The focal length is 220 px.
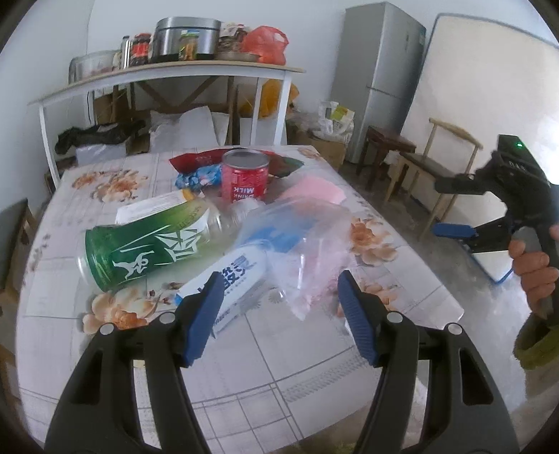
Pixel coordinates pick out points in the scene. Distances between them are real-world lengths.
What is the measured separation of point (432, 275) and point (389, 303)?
11.6cm

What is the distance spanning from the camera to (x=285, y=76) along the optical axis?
698mm

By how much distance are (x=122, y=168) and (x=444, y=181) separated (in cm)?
59.5

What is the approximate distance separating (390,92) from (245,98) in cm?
131.4

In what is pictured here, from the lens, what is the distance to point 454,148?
115.0 cm

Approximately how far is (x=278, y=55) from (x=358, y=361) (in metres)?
1.139

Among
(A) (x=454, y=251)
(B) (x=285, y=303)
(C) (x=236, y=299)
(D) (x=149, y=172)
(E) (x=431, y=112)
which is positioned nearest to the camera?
(C) (x=236, y=299)

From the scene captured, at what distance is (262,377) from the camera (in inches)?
6.23

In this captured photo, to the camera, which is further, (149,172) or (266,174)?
(149,172)

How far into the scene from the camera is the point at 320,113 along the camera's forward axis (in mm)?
2040

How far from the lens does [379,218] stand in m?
0.386

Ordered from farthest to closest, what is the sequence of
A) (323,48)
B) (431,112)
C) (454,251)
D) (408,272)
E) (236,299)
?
(323,48) > (431,112) > (454,251) > (408,272) > (236,299)

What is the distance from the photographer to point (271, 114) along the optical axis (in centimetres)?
160.9

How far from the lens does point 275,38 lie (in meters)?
0.721

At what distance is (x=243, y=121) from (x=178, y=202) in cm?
146.1

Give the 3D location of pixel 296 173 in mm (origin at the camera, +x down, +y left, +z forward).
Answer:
(-121, -37, 482)

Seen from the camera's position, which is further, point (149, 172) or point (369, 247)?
point (149, 172)

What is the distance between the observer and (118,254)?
16.8 centimetres

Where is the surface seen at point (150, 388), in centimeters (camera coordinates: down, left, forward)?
(4.5, 3.6, 4.1)

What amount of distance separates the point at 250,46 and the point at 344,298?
41.60 inches

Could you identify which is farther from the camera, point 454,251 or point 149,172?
point 454,251

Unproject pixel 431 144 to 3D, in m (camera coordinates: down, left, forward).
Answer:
(-0.641, -1.194, 1.339)

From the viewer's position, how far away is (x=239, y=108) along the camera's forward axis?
1.744m
